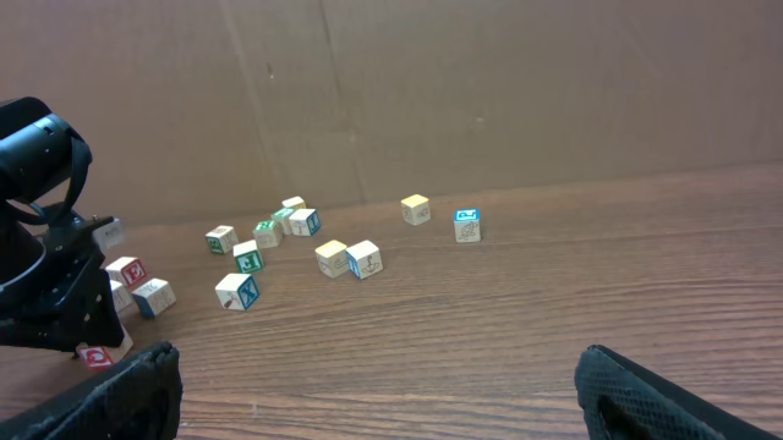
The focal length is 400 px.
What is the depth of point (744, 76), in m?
0.50
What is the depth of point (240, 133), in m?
0.64
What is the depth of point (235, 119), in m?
0.63
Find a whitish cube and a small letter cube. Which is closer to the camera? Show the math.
Whitish cube: at (222, 237), depth ≈ 56.7 cm
Small letter cube: at (330, 254), depth ≈ 46.4 cm
Compare the depths: 46.4 < 56.7
Answer: small letter cube
